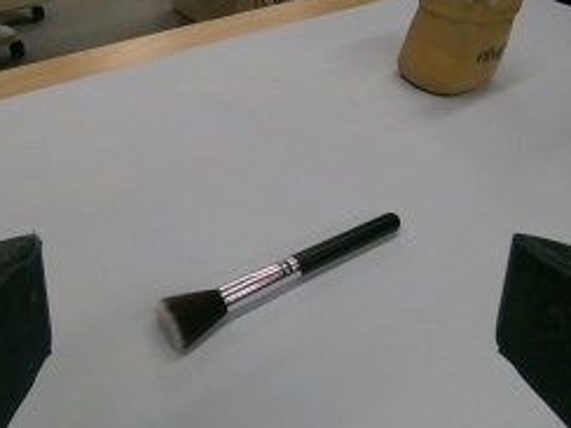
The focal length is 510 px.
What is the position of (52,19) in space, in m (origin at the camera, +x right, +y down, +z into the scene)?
(-0.928, -0.777, 1.924)

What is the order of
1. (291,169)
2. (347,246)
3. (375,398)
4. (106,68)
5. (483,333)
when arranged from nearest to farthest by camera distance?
(375,398), (483,333), (347,246), (291,169), (106,68)

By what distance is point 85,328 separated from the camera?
23.2cm

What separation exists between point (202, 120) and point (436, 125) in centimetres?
17.6

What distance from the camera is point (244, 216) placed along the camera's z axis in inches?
11.92

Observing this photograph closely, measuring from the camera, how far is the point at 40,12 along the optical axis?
1.916 meters

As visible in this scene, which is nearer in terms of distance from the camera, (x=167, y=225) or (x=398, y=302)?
(x=398, y=302)

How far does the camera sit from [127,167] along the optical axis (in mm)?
329

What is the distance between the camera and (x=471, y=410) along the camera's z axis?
0.225 metres

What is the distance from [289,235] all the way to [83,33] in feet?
6.127

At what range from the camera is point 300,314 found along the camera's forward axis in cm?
25.4

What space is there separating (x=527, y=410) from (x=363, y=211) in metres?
0.135

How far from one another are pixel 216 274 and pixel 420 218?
13.0cm

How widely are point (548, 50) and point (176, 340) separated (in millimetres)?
469

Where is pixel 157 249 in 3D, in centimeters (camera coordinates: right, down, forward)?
(-7.2, 2.0, 27.6)

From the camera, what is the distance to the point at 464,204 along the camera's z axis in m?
0.331

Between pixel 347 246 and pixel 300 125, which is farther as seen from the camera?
pixel 300 125

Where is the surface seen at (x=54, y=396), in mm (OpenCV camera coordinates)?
(-99, 79, 204)

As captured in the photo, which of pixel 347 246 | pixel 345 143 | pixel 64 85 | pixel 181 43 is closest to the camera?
pixel 347 246

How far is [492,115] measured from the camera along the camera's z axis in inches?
16.42

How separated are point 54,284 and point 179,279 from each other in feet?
0.212

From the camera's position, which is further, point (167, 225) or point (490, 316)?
point (167, 225)

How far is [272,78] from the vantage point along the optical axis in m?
0.438
